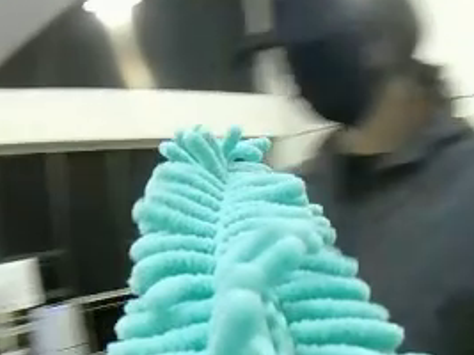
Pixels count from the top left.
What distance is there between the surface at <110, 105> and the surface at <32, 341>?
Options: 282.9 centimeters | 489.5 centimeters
282.9 centimeters
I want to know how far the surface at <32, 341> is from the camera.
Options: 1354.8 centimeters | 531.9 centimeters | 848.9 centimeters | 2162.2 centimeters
531.9 centimeters
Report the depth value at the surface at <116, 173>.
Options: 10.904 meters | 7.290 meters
7.290 meters
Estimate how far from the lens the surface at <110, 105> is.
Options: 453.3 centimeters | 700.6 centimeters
700.6 centimeters
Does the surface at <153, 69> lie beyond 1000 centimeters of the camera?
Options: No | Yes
No
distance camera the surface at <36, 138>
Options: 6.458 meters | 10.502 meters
6.458 meters
